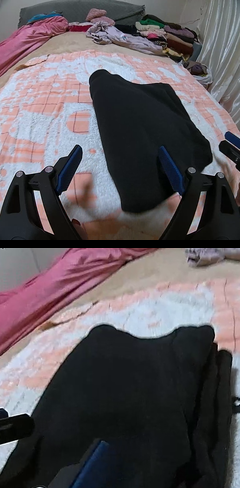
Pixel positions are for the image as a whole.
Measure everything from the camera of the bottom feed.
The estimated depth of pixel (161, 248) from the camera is 155.0 centimetres.
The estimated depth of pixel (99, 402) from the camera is 21.1 centimetres.
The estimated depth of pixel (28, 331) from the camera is 82.2 centimetres.
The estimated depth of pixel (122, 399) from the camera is 20.5 centimetres.
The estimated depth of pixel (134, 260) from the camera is 140.1 centimetres.
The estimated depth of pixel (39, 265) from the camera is 284.9 centimetres.
